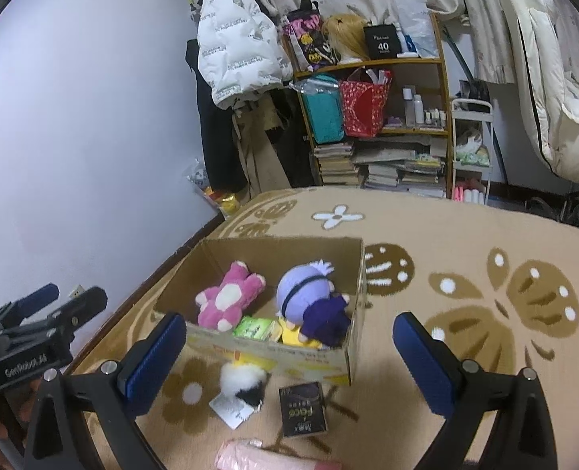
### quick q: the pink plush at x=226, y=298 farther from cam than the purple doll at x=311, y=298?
Yes

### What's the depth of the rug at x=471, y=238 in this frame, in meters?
0.368 meters

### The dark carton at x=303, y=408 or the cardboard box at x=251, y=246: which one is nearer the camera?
The dark carton

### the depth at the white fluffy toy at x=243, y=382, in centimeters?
24.5 centimeters

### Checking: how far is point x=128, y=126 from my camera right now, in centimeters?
94.1 centimeters

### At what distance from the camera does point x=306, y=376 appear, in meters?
0.248 meters

